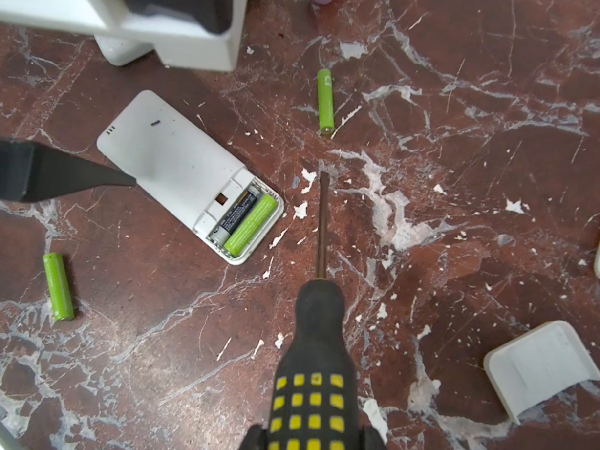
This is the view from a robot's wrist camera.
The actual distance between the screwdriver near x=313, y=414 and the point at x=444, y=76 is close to 24.8 cm.
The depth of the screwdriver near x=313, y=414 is 7.2 cm.
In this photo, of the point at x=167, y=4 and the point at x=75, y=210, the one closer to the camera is the point at x=167, y=4.
